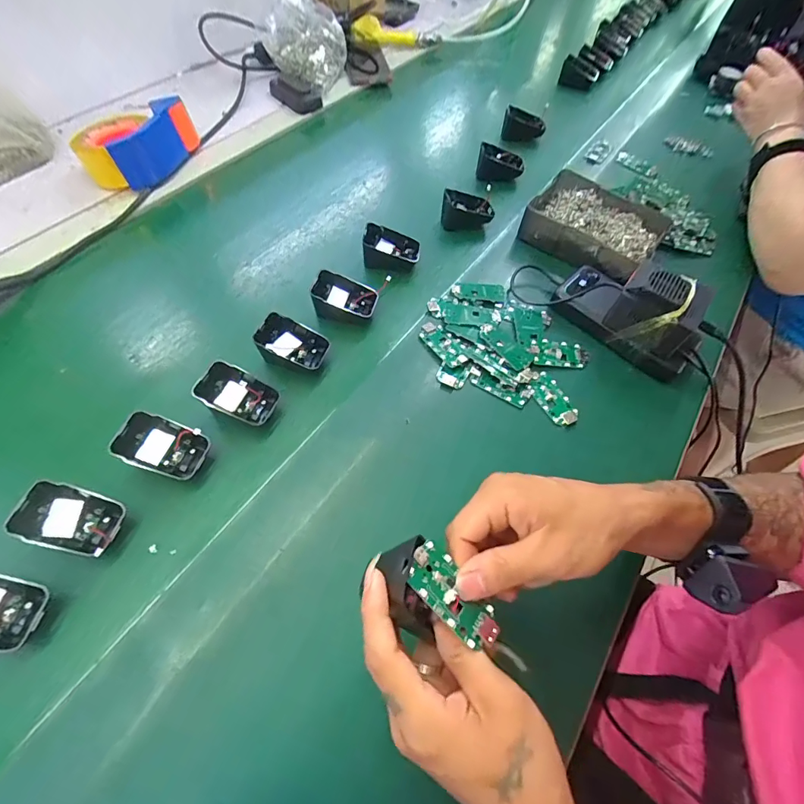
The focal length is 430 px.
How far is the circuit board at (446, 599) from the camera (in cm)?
24.7
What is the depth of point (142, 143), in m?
0.57
